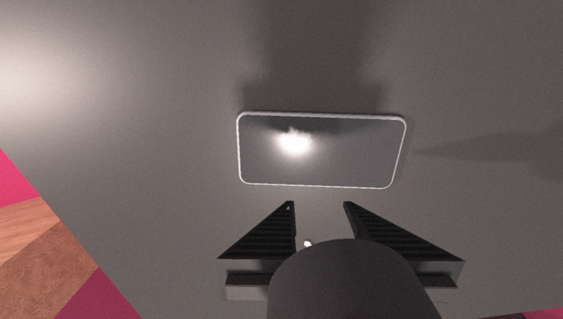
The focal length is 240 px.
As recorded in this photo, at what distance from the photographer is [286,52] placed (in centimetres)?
19.4

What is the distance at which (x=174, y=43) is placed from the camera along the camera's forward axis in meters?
0.193

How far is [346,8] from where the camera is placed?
18.0cm

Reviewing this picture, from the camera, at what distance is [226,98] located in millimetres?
210

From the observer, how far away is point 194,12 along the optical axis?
18.4 cm

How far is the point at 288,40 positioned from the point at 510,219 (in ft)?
0.975

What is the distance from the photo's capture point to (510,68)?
0.638 feet

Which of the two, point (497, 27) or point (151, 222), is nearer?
point (497, 27)

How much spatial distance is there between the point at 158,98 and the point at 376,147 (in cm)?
20.1

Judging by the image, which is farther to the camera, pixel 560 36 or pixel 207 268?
pixel 207 268

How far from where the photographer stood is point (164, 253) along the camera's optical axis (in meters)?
0.292

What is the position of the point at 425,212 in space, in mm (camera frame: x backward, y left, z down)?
(-256, -155, 57)

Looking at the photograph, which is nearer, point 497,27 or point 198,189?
point 497,27

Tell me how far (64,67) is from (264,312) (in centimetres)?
36.0

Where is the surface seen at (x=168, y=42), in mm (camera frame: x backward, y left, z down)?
(-193, 91, -95)

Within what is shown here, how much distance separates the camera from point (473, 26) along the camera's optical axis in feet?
0.599

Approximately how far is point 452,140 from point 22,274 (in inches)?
45.65
